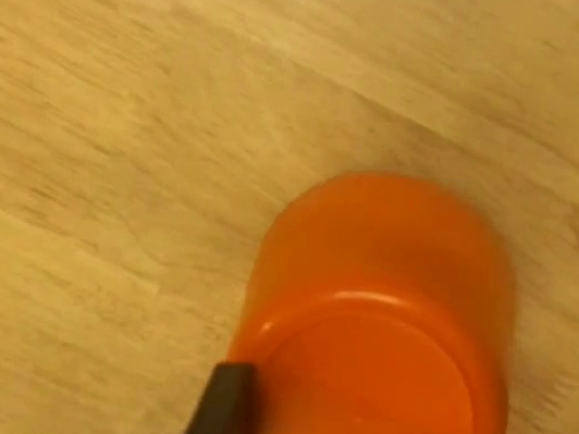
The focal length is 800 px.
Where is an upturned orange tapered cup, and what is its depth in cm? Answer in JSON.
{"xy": [370, 411], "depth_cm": 15.8}
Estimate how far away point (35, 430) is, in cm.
25.7
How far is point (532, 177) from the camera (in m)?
0.225
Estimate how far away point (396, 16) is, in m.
0.215
